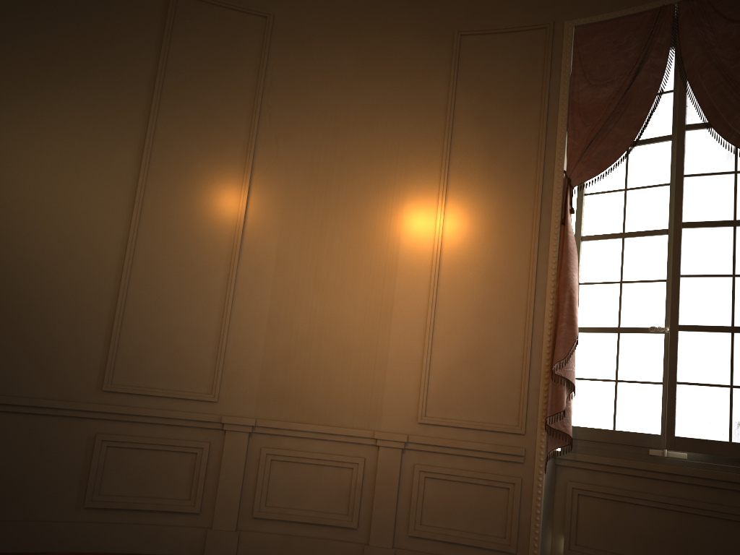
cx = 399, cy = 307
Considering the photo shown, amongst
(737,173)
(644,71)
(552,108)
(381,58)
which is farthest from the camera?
(381,58)

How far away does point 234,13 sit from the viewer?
4598 mm

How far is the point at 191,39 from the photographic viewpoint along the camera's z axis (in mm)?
4481

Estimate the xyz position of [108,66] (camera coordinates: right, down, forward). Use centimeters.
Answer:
(-193, -159, 424)

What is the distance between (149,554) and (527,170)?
11.3 ft

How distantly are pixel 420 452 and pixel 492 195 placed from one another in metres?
1.78

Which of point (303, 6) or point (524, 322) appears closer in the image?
point (524, 322)

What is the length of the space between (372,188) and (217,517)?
7.95 ft

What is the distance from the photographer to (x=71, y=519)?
390cm

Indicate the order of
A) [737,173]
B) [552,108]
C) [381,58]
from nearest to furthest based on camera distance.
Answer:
[737,173]
[552,108]
[381,58]

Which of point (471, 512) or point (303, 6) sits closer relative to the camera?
point (471, 512)

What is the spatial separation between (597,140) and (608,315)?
112 centimetres

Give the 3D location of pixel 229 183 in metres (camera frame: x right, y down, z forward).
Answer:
(-1.18, -0.85, 4.44)

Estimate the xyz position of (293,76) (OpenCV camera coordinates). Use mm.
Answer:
(-764, -1662, 4629)

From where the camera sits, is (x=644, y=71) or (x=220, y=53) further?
(x=220, y=53)

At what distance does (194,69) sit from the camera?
14.7 feet

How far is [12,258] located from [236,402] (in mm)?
1606

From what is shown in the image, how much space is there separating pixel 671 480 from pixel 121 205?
3804mm

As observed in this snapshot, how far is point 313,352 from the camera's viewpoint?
171 inches

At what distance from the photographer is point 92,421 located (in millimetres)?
3993

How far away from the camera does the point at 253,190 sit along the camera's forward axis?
4.47 m

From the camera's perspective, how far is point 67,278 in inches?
158

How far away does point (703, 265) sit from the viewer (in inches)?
147
